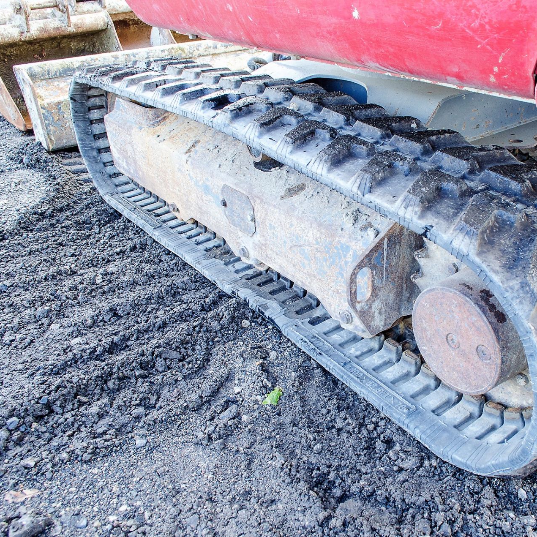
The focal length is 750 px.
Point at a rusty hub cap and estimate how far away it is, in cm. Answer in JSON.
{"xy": [458, 337], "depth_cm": 154.1}
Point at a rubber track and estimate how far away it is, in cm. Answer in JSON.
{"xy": [448, 204], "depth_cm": 142.2}
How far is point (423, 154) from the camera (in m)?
1.564
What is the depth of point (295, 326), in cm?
194.7
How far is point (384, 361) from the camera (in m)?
1.826
